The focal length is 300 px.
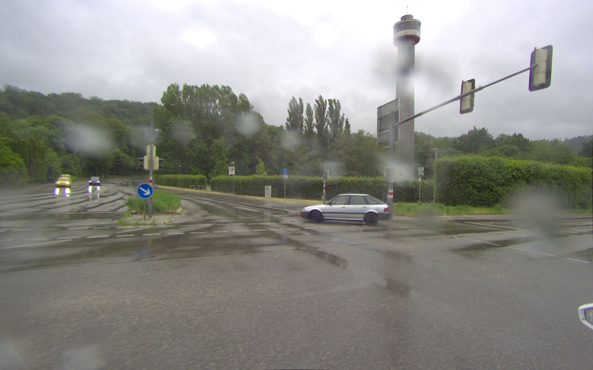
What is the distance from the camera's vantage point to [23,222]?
1081 cm

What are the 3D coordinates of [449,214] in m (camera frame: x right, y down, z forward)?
(9.70, 1.70, 19.60)

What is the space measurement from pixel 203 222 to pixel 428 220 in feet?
43.9

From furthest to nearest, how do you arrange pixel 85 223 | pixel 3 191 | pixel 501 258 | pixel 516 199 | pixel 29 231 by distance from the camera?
1. pixel 3 191
2. pixel 516 199
3. pixel 85 223
4. pixel 29 231
5. pixel 501 258

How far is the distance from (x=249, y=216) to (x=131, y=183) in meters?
29.2

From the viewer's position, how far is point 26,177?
43.0 meters

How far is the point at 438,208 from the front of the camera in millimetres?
19431

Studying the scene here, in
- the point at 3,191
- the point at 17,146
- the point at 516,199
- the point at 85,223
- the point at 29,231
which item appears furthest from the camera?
the point at 17,146

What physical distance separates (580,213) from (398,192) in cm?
1472

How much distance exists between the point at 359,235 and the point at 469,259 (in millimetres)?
15670

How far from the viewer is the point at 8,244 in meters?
7.11

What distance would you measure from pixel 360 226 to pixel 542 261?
7421 mm

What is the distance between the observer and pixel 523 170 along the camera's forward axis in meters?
24.7

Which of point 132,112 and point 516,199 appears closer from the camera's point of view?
point 132,112

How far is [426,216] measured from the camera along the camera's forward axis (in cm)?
1873

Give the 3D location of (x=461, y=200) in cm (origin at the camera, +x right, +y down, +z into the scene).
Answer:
(1331, 107, 2482)

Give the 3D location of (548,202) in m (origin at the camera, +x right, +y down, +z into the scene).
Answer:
(21.21, 1.21, 25.83)

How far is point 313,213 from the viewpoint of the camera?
14156mm

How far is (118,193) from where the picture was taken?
11.9m

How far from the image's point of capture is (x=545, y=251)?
751 cm

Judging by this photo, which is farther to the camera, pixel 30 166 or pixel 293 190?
pixel 30 166

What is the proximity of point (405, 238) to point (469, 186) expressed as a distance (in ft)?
60.4

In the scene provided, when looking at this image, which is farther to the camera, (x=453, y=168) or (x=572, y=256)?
(x=453, y=168)
